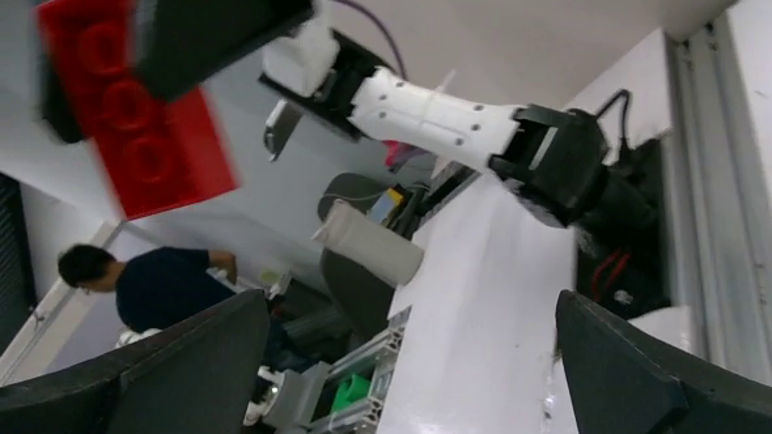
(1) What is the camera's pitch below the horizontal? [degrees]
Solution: 13
